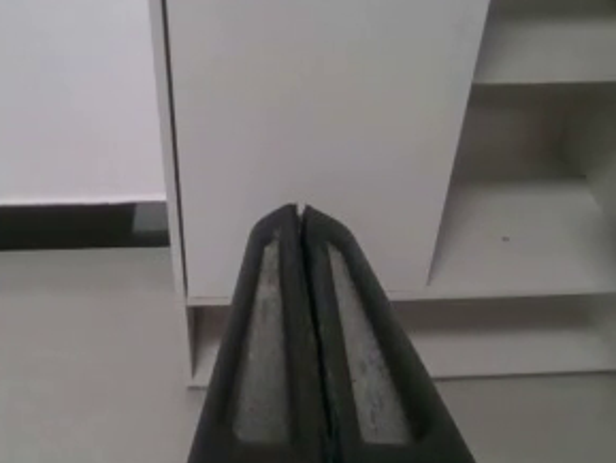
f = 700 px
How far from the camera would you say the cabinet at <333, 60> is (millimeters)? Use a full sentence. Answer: The cabinet at <333, 60> is at a depth of 481 millimeters.
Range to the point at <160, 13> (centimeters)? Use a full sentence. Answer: The range from the camera to the point at <160, 13> is 44.0 centimeters.
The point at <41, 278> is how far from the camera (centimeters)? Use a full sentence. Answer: The estimated depth of the point at <41, 278> from the camera is 77.2 centimeters.
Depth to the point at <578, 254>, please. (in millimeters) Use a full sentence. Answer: The point at <578, 254> is at a depth of 683 millimeters.
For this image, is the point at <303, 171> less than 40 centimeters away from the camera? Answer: No.
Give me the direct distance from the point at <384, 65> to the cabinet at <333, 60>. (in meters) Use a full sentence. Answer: The vector from the point at <384, 65> to the cabinet at <333, 60> has a length of 0.036 meters.
